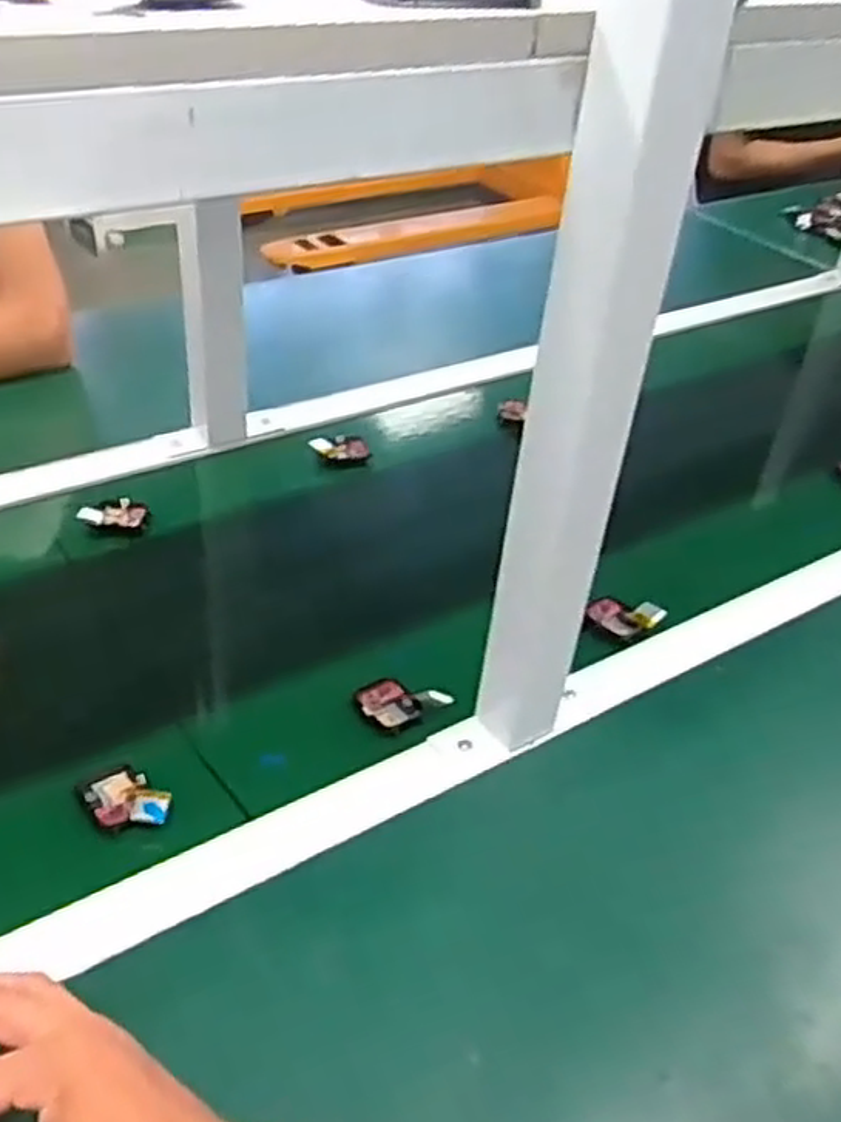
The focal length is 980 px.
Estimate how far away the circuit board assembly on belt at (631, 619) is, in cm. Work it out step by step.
Edge pixels: (584, 615), (662, 625)
True size ~ 6.2 cm
Size in pixels = sqrt((662 - 584)**2 + (625 - 615)**2) = 79 px
Distance = focal length * true size / size in pixels = 980 * 6.2 / 79 = 76.9 cm
